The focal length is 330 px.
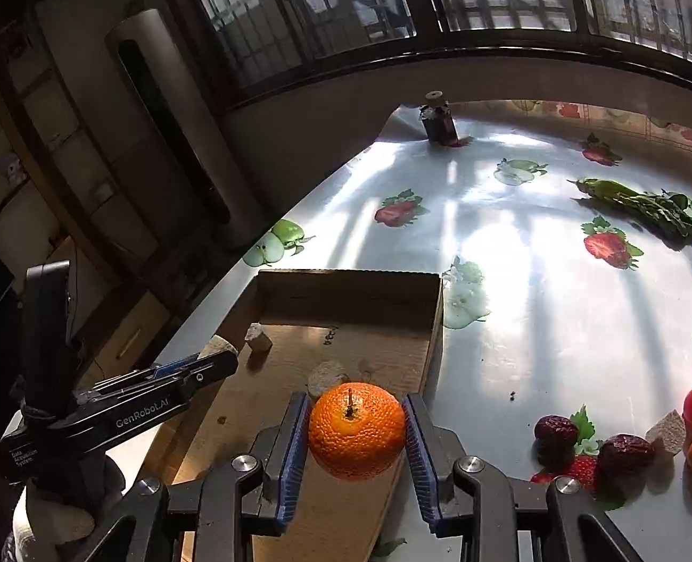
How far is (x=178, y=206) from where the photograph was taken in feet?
5.731

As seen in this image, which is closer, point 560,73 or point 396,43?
point 560,73

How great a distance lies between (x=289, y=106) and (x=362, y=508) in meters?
1.678

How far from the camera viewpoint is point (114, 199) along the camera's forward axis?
1472 millimetres

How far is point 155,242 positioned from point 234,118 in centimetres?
87.0

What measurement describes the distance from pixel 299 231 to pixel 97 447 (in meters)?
0.367

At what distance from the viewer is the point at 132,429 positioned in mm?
122

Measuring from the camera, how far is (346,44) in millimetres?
1264

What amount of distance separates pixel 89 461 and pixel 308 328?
8.95 inches

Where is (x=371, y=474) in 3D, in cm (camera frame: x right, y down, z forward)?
(0.9, 6.7, 10.0)

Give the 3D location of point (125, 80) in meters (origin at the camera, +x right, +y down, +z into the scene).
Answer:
(-1.206, -1.150, 1.239)

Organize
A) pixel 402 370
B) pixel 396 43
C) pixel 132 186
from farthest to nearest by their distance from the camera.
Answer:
pixel 132 186 > pixel 396 43 > pixel 402 370

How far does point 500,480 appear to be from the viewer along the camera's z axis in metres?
0.064

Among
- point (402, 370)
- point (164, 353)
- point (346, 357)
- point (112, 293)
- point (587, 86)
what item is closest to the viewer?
point (402, 370)

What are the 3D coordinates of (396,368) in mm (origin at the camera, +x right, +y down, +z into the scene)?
(40, 69, 250)

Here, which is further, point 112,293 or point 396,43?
point 112,293

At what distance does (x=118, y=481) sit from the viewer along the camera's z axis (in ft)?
0.435

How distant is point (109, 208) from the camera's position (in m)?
1.468

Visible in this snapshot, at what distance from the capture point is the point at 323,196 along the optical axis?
0.480 m

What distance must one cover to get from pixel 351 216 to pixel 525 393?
0.319 meters

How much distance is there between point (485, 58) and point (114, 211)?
192.0 centimetres

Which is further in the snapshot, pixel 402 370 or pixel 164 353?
pixel 164 353

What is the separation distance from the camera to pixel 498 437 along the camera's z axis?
0.182m
